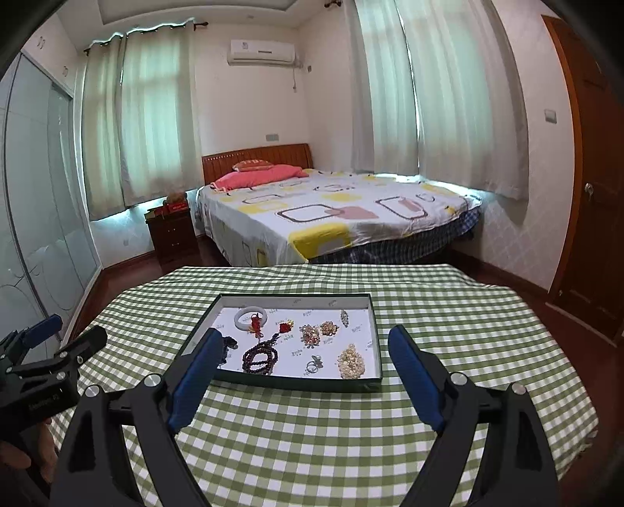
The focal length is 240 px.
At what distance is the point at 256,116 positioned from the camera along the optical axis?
2.379m

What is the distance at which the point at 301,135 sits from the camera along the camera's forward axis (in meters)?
2.741

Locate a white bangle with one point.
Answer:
(250, 318)

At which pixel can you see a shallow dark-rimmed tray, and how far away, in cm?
[375,335], 36.8 cm

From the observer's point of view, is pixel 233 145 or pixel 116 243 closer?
pixel 116 243

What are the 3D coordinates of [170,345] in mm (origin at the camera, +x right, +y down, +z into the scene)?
(-272, 156, 413)

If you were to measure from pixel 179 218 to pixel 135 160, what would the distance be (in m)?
0.813

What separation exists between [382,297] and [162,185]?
242.2 centimetres

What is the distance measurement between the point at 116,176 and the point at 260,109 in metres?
1.793

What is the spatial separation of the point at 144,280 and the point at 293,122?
249.5cm

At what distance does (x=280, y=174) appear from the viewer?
2.223m

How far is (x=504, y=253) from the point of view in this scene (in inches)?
48.15

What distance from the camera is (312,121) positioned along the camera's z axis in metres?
2.583

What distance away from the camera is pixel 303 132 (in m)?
2.737

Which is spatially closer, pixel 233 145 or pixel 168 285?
pixel 168 285

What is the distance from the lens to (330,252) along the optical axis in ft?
2.521

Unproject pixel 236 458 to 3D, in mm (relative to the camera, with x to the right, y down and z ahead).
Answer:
(-84, 236, 219)

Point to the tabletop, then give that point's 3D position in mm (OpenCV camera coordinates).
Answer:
(351, 449), at (58, 219, 225)

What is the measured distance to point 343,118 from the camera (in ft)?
7.123

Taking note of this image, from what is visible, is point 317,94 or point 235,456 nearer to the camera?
point 235,456
